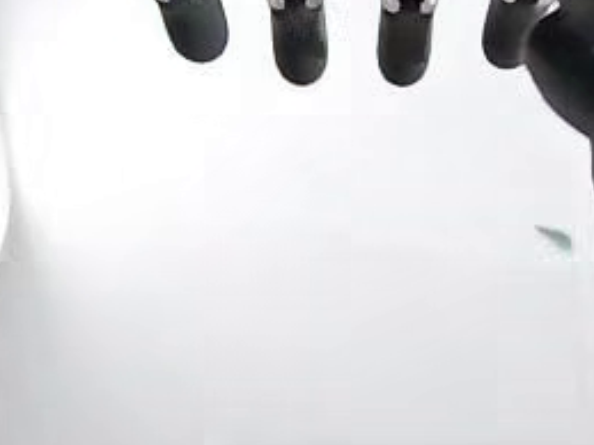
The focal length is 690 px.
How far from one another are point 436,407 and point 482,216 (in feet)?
0.567

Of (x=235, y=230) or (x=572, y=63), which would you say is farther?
(x=235, y=230)

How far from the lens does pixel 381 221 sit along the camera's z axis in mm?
624

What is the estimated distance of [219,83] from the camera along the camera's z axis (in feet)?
2.530

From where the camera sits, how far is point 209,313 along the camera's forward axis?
24.95 inches

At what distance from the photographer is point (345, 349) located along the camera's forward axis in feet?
1.884

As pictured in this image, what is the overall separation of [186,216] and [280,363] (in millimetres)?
190

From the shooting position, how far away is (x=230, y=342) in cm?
61.2

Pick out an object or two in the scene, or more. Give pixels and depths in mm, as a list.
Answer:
- pale wall [258,409]: 575 mm

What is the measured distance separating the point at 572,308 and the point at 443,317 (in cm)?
10.3

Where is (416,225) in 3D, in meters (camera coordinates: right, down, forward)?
(0.108, 0.003, 0.610)

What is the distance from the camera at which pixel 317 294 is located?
60.8 cm

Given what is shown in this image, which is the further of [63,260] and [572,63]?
[63,260]

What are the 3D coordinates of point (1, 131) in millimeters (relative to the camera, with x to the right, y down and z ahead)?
(-329, -101, 824)

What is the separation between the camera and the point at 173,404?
1.976 feet

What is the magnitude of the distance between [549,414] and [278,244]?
0.283 m

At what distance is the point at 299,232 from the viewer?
2.121 feet
